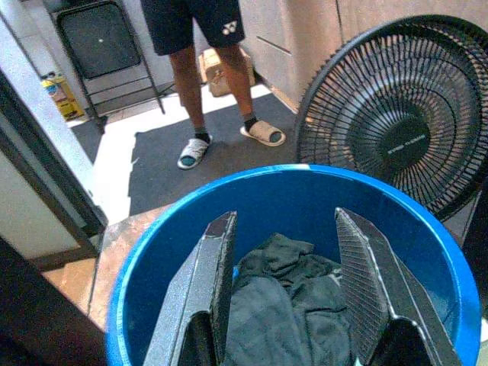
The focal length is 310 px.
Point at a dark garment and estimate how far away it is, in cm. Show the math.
Location: (158, 11)
Edges: (148, 27), (242, 27)
Apparent size = 242 - 148 = 94 px
Physical size ≈ 34.8 cm
Distance = focal length · physical size / apparent size = 310 · 34.8 / 94 = 114.8 cm
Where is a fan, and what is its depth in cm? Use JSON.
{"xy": [393, 110], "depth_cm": 45.7}
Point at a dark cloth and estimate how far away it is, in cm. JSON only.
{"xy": [287, 320], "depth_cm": 34.5}
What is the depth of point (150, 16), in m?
1.11
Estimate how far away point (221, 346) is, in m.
0.08
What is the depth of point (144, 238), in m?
0.34
